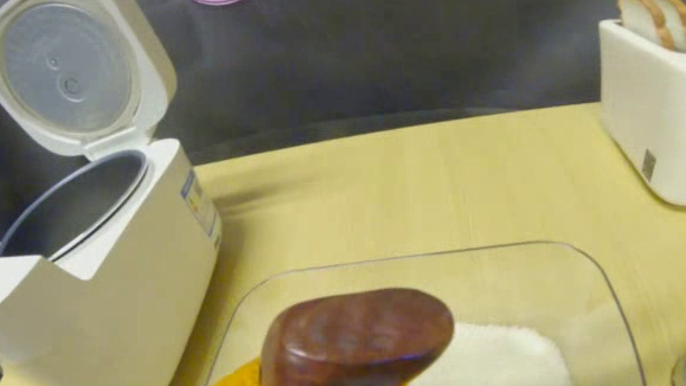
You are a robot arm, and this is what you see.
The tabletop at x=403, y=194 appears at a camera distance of 44.6 cm.
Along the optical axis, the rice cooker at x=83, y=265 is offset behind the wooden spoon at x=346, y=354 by 14.7 cm.
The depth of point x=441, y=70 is 63.2 cm.
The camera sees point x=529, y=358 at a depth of 22.9 cm.
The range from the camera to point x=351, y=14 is 59.9 cm.
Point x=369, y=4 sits 58.1 cm from the camera.
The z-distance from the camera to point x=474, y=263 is 32.9 cm.
